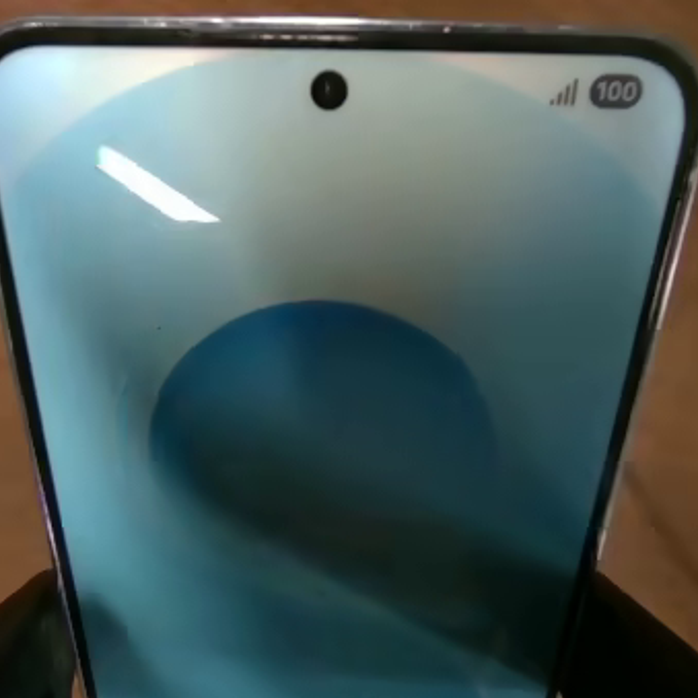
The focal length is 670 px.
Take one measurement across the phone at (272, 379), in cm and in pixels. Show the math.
Actual span ≈ 7.3 cm
Opposite edges: (17, 379), (639, 379)
Span in pixels = 639 - 17 = 622 px
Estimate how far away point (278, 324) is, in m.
0.076
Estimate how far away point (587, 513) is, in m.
0.084
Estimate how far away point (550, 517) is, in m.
0.084
